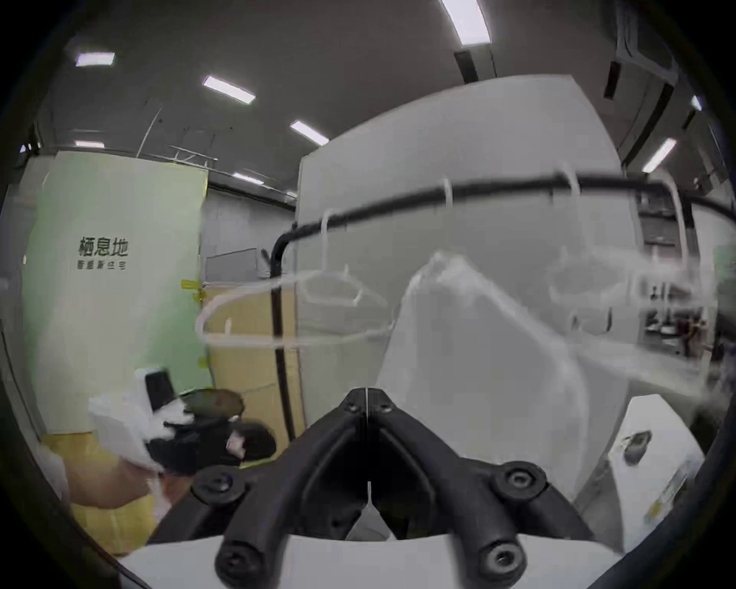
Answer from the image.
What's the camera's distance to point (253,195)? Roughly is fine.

4366 millimeters.

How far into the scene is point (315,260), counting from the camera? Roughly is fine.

830 millimeters.

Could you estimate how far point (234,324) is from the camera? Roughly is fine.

1084 millimeters.

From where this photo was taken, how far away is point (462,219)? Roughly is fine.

498 millimeters.

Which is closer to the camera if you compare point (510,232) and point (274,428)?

Point (510,232).

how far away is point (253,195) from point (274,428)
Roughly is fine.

4997 millimeters.

